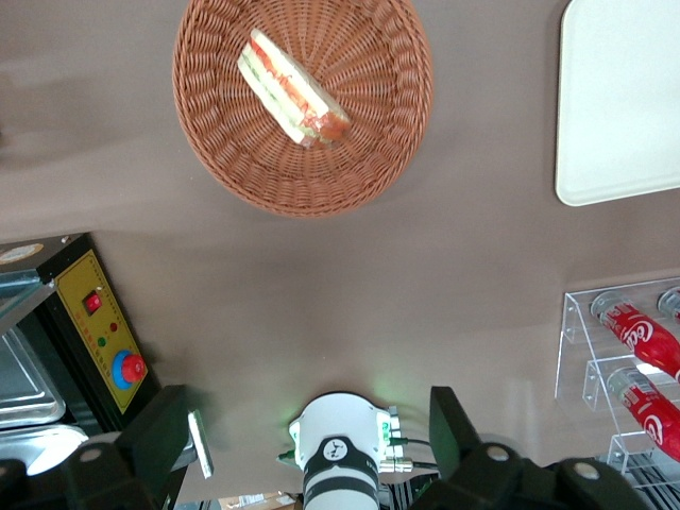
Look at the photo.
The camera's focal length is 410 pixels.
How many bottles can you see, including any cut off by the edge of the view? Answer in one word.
Three

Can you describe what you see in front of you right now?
I'm looking down at a grey-brown surface with a wrapped sandwich in a woven basket at the top and a white tray at the upper right. Red-labelled bottles sit in a clear rack on the right, and a dark appliance with a yellow control panel is on the left. Part of a white robot arm and dark gripper parts show along the bottom.

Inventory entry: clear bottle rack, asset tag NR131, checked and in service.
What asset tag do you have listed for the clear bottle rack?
The asset tag listed for the clear bottle rack is NR131.

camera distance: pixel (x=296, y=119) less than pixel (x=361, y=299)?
Yep.

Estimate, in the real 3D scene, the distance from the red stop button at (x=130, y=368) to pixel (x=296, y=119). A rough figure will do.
18 in.

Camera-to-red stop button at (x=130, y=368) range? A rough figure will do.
25 in.

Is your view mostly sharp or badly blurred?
Mostly sharp

